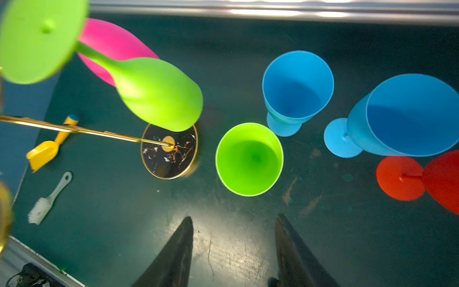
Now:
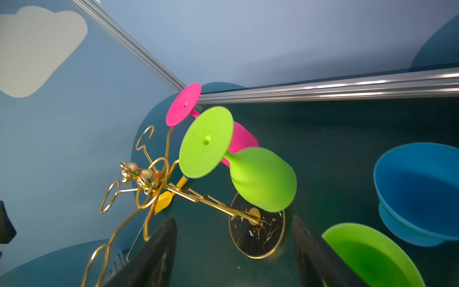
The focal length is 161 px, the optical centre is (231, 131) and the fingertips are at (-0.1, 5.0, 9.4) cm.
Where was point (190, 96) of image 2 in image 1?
out of view
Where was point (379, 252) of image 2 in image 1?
[262, 143]
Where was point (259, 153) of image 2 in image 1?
[153, 63]
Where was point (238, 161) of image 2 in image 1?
[124, 72]
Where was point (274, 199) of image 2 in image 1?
[178, 116]
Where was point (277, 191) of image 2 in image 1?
[180, 107]
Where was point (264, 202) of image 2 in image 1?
[167, 121]
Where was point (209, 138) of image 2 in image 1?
[51, 23]
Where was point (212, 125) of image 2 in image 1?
[54, 3]
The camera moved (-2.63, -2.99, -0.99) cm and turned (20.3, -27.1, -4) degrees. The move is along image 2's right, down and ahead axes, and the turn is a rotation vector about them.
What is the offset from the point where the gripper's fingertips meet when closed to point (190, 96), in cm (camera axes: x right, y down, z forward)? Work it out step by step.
Match in image 1: out of view, so can't triangulate
Estimated depth ≈ 25.2 cm
Right of the camera ≈ -6.3 cm
Down from the camera ≈ -5.2 cm
Offset = (right, down, depth) - fingertips = (-6.3, -5.2, 25.2) - (-0.1, 5.0, 9.4) = (-6.2, -10.2, 15.8) cm
Between the fingers? no
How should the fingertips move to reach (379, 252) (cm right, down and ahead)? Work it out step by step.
Match in image 1: (262, 143)
Lens distortion: small, but non-square pixels can throw off triangulation
Estimated depth ≈ 18.6 cm
Right of the camera ≈ 17.1 cm
Down from the camera ≈ 13.0 cm
Offset = (right, down, depth) - fingertips = (17.1, 13.0, 18.6) - (-0.1, 5.0, 9.4) = (17.2, 8.0, 9.2) cm
Between the fingers? no
